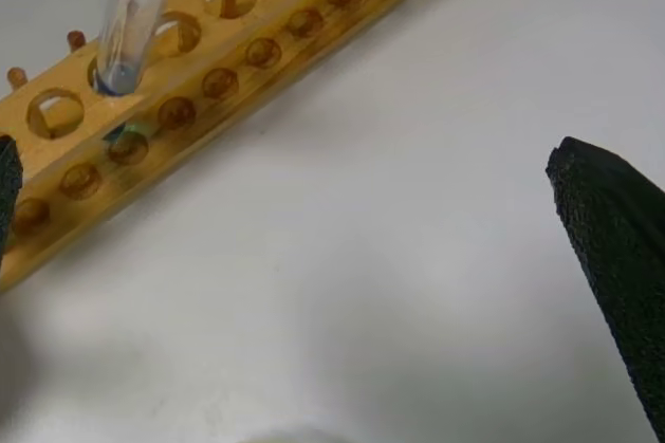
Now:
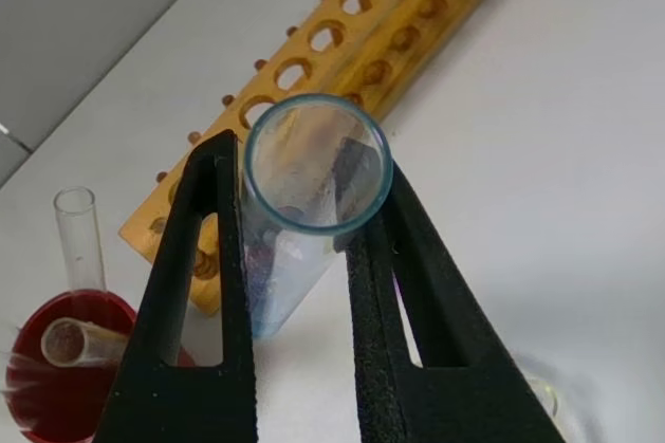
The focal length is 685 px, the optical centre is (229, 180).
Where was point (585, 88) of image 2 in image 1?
[478, 144]
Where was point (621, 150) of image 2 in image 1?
[497, 227]
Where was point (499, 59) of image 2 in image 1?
[398, 81]
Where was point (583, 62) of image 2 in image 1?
[482, 114]
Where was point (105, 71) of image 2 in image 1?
out of view
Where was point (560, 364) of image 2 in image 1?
out of view
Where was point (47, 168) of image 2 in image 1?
out of view
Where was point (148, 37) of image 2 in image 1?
out of view
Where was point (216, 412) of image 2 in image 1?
on the gripper
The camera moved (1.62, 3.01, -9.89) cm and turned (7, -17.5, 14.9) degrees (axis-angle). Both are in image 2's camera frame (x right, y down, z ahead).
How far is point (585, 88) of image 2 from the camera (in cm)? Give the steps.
In image 1: (478, 144)
Lens distortion: small
Corrected for the turn = (478, 144) rotated by (-7, 17.5, -14.9) degrees = (739, 124)
Shift in x = 739 - 585 = 154 px
Pixels from centre = 739 - 229 = 510 px
Depth = (focal length · move right - pixels from centre · move ahead) / shift = (685 · 1.62 - 510 · (-9.89)) / 154 = (1109.7 - (-5043.9)) / 154 = 6153.6 / 154 = 40.0 cm
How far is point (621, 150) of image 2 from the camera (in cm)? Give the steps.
In image 1: (497, 227)
Lens distortion: small
Corrected for the turn = (497, 227) rotated by (-7, 17.5, -14.9) degrees = (800, 213)
Shift in x = 800 - 621 = 179 px
Pixels from centre = 800 - 229 = 571 px
Depth = (focal length · move right - pixels from centre · move ahead) / shift = (685 · 1.62 - 571 · (-9.89)) / 179 = (1109.7 - (-5647.19)) / 179 = 6756.89 / 179 = 37.7 cm
